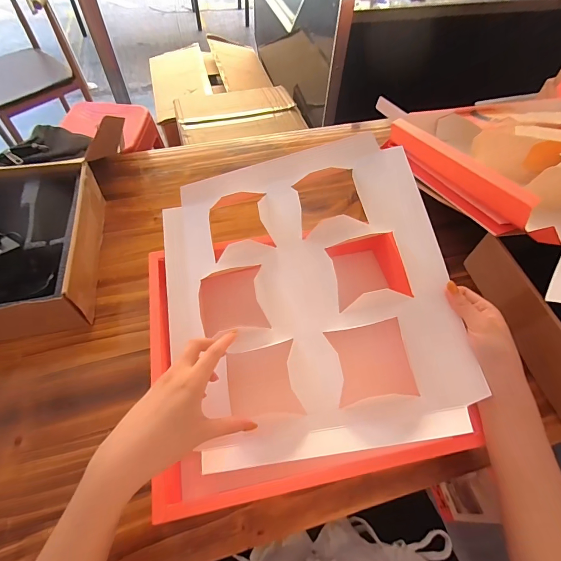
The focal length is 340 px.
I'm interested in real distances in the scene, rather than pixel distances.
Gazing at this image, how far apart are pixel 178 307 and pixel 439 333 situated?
324 mm

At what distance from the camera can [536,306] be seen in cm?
43.3

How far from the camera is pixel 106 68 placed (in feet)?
6.660

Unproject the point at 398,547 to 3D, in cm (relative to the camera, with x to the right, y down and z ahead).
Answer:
(15.7, 35.3, 45.4)

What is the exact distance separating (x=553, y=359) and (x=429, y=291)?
19.1cm

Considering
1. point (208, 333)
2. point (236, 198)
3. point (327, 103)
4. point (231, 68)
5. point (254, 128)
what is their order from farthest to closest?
point (231, 68)
point (254, 128)
point (327, 103)
point (236, 198)
point (208, 333)

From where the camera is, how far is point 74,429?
1.417ft

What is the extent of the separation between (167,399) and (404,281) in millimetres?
278

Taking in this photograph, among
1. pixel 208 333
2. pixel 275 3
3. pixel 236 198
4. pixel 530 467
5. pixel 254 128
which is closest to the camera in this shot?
pixel 530 467

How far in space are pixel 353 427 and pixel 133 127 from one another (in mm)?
1314

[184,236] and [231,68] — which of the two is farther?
[231,68]

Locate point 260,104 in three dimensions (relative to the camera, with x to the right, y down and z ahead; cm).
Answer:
(-8.5, -73.4, 142.7)

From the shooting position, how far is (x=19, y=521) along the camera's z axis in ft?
1.225

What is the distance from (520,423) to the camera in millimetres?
338

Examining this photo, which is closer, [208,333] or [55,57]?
[208,333]

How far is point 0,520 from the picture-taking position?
0.368 meters

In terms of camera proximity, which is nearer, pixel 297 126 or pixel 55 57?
pixel 297 126

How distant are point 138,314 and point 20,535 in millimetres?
279

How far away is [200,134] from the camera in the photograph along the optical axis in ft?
4.300

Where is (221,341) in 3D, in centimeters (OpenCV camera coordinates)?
(-6.0, 6.2, 34.8)

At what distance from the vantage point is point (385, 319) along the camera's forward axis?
1.294 ft

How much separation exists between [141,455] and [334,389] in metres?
0.203

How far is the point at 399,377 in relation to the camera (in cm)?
37.4
